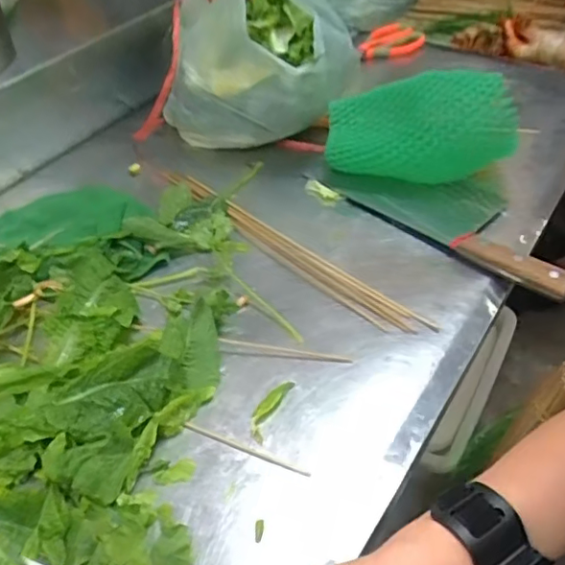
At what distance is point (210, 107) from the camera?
75.2 centimetres

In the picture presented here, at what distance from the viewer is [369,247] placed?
632 millimetres

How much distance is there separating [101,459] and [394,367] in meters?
0.26

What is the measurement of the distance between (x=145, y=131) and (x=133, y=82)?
0.474 feet

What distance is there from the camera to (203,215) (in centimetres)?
69.5

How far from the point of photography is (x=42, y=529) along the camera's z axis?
41.3 centimetres

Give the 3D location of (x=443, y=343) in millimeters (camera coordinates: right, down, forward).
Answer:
(149, 57, 530)

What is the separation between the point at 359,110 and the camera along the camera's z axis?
0.71 m

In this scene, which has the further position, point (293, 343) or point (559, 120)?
point (559, 120)

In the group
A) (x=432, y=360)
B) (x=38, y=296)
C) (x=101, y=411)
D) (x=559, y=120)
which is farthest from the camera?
(x=559, y=120)

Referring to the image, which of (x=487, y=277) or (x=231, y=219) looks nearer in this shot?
(x=487, y=277)

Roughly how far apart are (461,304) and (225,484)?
279 mm

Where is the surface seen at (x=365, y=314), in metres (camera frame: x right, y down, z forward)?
(0.081, 0.031, 0.561)

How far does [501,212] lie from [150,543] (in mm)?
487

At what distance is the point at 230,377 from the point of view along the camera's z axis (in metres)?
0.52

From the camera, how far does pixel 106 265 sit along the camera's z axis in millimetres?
595

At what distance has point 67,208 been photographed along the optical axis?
2.246 ft

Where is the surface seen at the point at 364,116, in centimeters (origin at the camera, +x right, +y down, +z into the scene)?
(10.0, -20.1, 69.8)

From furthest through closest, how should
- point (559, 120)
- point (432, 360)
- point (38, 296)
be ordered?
point (559, 120) → point (38, 296) → point (432, 360)

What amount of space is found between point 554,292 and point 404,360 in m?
0.16

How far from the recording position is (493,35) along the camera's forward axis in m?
1.04

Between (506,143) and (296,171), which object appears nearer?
(506,143)

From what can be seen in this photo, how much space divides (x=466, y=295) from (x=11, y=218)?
20.80 inches
